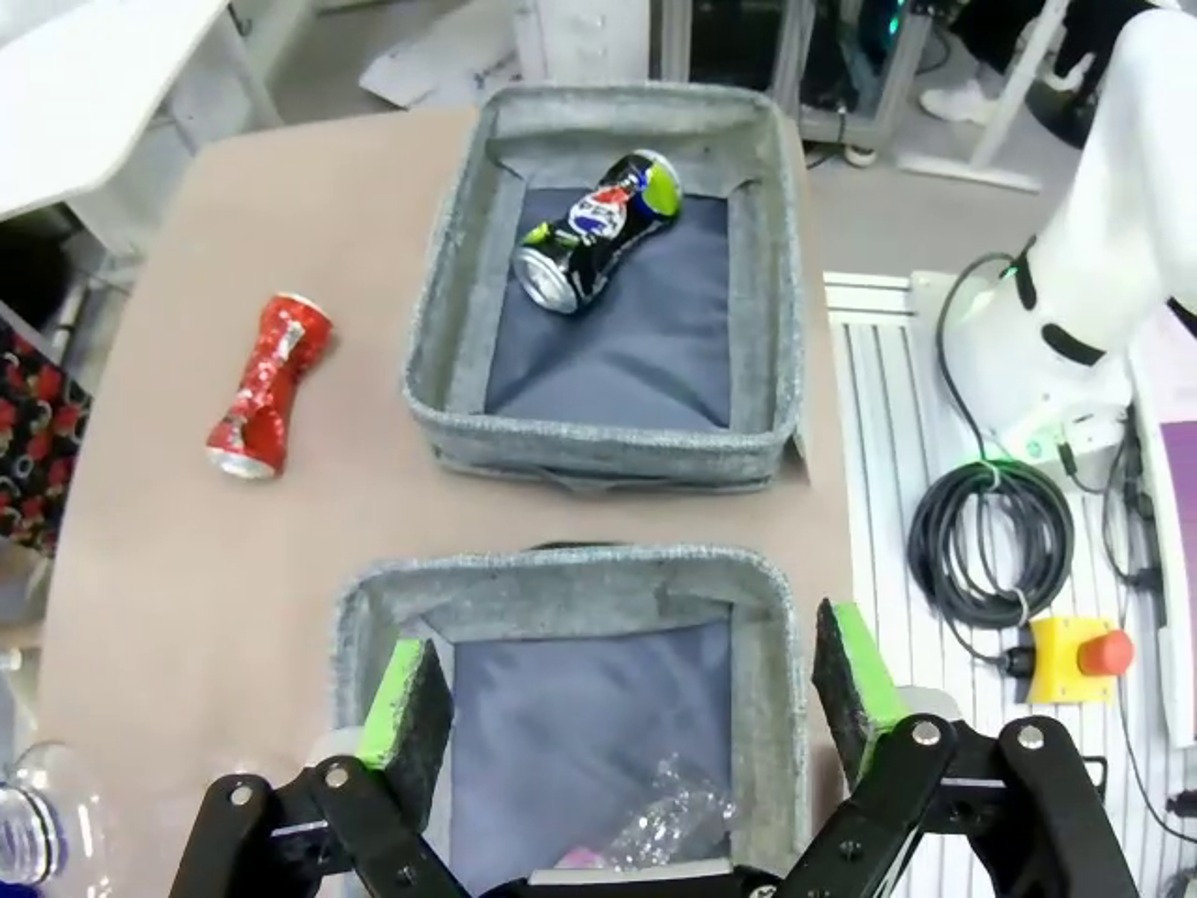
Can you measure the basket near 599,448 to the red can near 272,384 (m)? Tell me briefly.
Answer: The estimated distance from the red can near 272,384 to the basket near 599,448 is 0.229 metres.
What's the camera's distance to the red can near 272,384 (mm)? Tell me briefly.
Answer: Seen from the camera, the red can near 272,384 lies at a depth of 415 millimetres.
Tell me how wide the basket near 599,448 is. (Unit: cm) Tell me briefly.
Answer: Side to side, the width of the basket near 599,448 is about 22.3 centimetres.
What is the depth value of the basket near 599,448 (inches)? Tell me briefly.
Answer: The depth of the basket near 599,448 is 14.1 inches.
